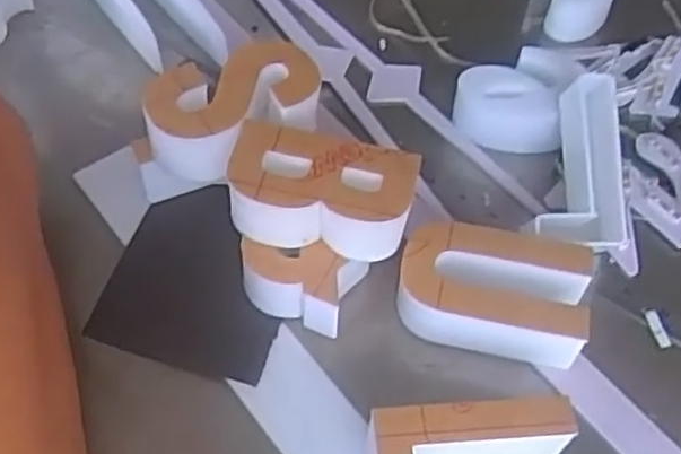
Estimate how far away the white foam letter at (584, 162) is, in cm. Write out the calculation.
Opposite edges: (613, 78), (576, 243)
Physical size ~ 10.9 cm
Size in the image = sqrt((613 - 576)**2 + (243 - 78)**2) = 169 px
Focal length ~ 820 px
Distance = focal length * physical size / size in the image = 820 * 10.9 / 169 = 52.9 cm
